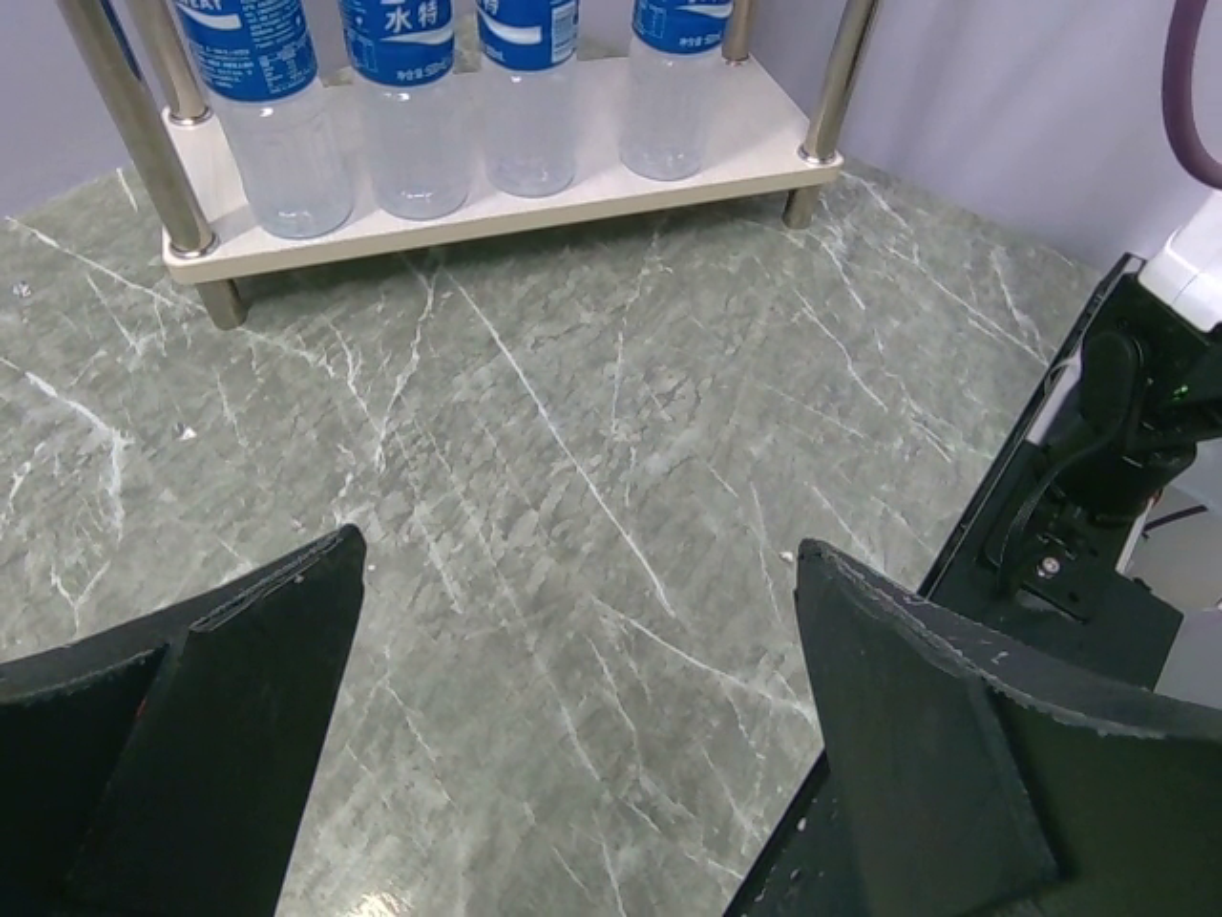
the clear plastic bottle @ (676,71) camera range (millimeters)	498
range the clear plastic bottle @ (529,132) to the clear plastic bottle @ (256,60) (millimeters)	170
